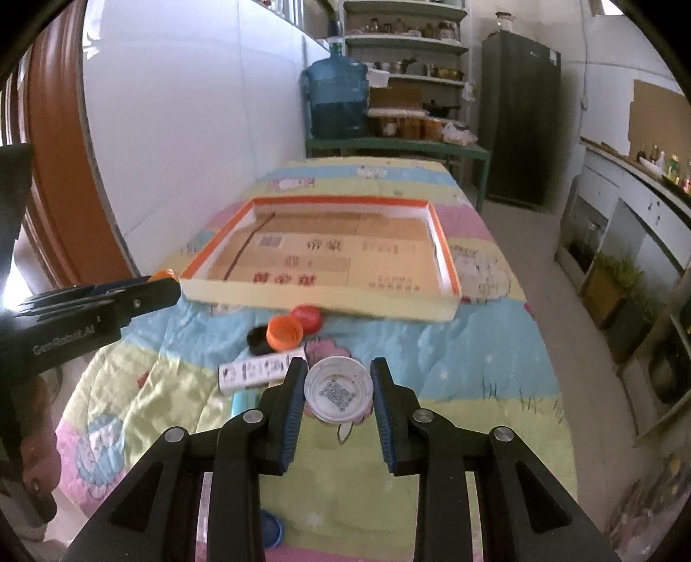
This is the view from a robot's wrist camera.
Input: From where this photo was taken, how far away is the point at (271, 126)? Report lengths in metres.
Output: 0.665 m
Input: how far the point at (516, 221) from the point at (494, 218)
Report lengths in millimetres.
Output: 187 mm
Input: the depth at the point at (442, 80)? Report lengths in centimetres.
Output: 143.6 cm
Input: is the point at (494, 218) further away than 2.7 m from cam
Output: No
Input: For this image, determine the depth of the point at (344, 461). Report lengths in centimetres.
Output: 15.6 cm
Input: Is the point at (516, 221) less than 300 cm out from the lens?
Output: Yes
